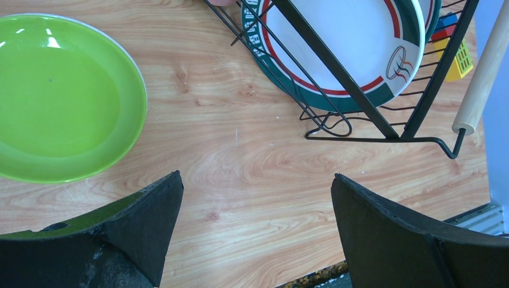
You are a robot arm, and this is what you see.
how much further forward from the jaw tips to the lime-green plate @ [73, 91]
Measure in cm. A rough figure will do. Just the number. Answer: 12
Sideways move to line up with the lime-green plate @ [73, 91], please. Measure in cm. A rough figure will do. Answer: 18 left
